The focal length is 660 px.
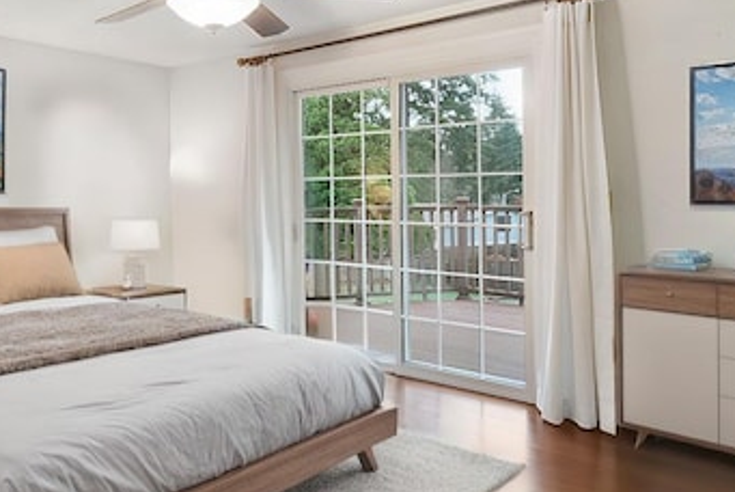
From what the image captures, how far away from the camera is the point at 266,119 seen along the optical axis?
4.97 m

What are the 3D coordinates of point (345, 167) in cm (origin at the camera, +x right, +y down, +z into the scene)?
(-18, -59, 493)

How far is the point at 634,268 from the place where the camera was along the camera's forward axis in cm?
373

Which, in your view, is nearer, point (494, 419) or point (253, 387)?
point (253, 387)

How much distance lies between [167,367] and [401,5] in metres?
2.79

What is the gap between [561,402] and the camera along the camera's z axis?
3.95 metres

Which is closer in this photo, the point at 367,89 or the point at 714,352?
the point at 714,352

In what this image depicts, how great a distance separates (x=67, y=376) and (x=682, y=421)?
9.34 feet

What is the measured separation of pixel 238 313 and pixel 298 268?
73cm

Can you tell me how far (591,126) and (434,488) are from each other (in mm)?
2058

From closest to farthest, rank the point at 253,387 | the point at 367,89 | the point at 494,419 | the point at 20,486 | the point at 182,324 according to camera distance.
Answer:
the point at 20,486
the point at 253,387
the point at 182,324
the point at 494,419
the point at 367,89

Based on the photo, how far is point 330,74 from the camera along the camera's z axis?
4.85 meters

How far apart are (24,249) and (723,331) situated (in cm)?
383

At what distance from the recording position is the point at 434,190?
179 inches

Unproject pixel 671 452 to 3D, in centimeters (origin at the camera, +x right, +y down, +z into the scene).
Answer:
(144, 99, 360)

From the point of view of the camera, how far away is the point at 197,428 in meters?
2.21

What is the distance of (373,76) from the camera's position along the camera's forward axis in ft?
15.3

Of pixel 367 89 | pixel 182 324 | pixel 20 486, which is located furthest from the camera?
pixel 367 89

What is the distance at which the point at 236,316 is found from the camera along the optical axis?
5.44 metres

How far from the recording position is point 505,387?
4.37 metres

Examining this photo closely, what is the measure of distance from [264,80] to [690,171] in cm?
287

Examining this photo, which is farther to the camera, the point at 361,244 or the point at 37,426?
the point at 361,244

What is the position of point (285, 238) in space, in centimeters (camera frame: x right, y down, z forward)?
(-65, -6, 506)
